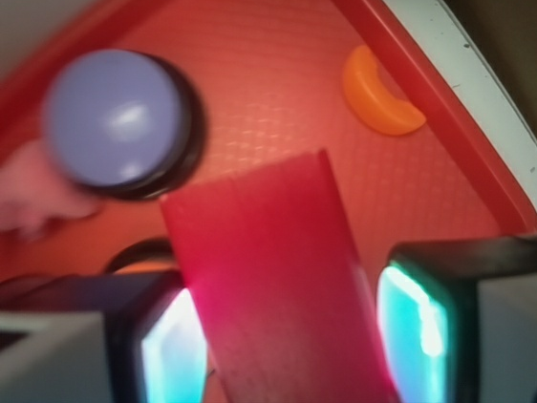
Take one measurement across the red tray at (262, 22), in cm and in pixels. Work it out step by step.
Real size ≈ 26.8 cm
Edge pixels: (74, 22), (504, 165)
Size in the image = sqrt((504 - 74)^2 + (165 - 22)^2) = 453 px
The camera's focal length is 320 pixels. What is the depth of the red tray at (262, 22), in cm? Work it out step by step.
Depth = focal length * real size / size in the image = 320 * 26.8 / 453 = 18.9 cm
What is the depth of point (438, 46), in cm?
19.7
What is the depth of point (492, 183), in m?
0.179
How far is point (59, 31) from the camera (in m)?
0.177
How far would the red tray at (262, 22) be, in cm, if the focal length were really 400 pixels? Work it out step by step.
Depth = focal length * real size / size in the image = 400 * 26.8 / 453 = 23.7 cm
